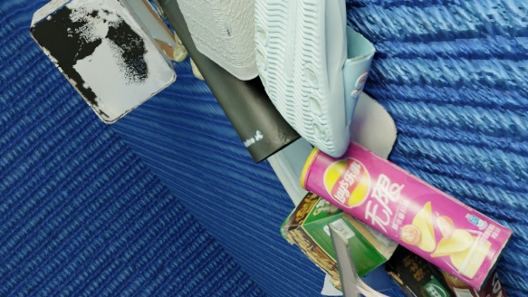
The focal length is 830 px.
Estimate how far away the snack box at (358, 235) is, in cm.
97.4
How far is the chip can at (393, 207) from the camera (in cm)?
83.1
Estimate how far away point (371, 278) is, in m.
1.300
